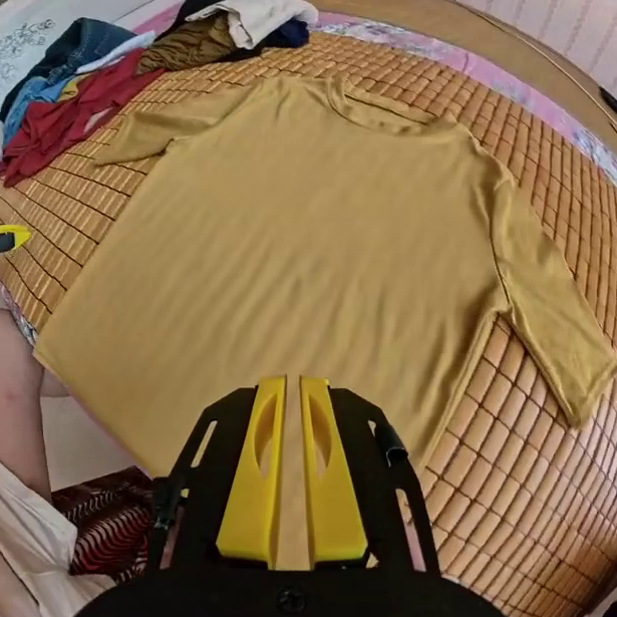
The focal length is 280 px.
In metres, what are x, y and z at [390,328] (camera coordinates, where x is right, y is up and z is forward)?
(0.071, -0.015, 0.238)

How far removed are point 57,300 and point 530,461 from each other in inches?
21.88

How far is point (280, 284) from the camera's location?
0.255 meters

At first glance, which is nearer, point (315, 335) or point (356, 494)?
point (356, 494)

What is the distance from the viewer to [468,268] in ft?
0.838

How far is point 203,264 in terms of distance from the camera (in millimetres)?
267

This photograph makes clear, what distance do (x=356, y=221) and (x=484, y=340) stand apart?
0.164 meters

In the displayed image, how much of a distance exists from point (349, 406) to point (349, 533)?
4.7cm

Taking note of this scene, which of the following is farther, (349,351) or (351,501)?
(349,351)

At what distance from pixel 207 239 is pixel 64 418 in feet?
3.241

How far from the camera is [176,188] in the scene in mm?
305

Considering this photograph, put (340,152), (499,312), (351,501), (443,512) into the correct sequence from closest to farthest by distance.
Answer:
(351,501)
(443,512)
(499,312)
(340,152)

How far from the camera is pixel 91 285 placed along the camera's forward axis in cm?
27.0

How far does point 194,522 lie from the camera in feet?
0.164

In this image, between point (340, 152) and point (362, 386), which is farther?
point (340, 152)

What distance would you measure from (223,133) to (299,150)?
11.0 cm

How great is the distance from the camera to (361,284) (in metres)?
0.253

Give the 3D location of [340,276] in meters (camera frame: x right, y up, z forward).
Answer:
(0.029, 0.029, 0.256)

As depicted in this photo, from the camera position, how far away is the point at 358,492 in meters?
0.061

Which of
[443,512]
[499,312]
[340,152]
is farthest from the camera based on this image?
[340,152]

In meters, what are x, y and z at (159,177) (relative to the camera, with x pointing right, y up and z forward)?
(-0.182, 0.176, 0.315)

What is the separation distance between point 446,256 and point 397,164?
127 millimetres

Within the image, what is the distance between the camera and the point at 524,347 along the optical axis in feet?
0.745
